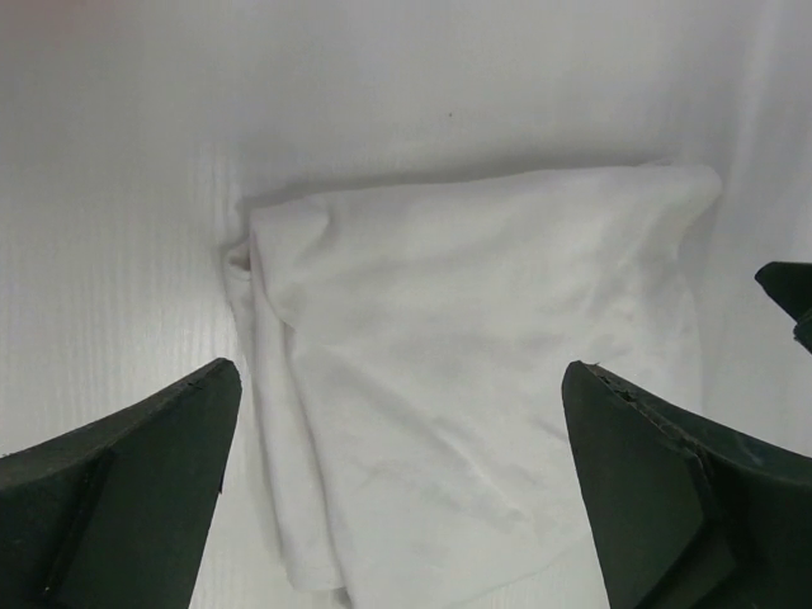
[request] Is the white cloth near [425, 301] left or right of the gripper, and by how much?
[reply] From here, 0.6 cm to the right.
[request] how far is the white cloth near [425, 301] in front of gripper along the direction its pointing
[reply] 9.4 cm along the approach axis.
